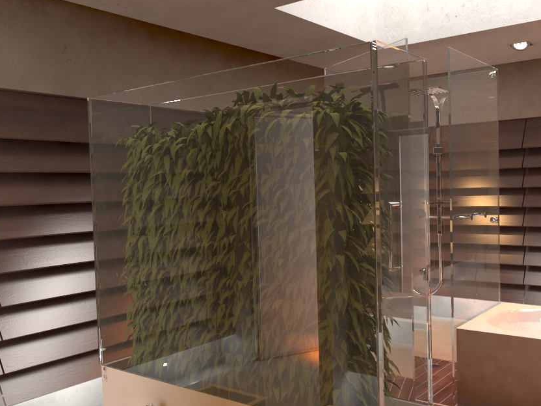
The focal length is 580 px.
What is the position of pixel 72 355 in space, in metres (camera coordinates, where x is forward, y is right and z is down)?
(3.61, -1.23, 0.95)

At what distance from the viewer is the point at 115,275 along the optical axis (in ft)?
8.29

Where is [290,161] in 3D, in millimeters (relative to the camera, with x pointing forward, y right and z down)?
(1897, 68, -138)

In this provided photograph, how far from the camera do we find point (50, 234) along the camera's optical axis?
3.50 metres

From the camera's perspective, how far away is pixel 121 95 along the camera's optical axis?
8.03 ft

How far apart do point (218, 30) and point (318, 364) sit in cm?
288

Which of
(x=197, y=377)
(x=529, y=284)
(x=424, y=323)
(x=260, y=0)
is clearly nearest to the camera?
(x=424, y=323)

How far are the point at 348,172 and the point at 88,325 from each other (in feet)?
8.62

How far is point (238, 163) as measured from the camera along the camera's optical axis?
6.71 ft

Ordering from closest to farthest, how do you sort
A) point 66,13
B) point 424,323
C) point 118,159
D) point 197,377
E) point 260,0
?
point 424,323, point 197,377, point 118,159, point 260,0, point 66,13

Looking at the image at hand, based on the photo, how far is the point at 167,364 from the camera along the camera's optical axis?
7.65 feet

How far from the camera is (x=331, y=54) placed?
5.85ft

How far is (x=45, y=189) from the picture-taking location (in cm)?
353

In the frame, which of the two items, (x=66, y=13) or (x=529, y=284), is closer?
(x=66, y=13)

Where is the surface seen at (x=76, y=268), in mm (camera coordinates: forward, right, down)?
(3721, -1235, 418)

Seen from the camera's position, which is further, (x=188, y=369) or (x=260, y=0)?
(x=260, y=0)

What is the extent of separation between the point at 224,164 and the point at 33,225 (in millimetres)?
1860

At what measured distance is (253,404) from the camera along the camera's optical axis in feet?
6.71

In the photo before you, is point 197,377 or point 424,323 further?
point 197,377

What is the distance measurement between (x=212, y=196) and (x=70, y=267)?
1933mm

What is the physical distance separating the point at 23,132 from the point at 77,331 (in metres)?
1.28

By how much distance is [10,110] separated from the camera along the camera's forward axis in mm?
3419

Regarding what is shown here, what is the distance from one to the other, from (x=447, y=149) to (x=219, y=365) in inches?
114
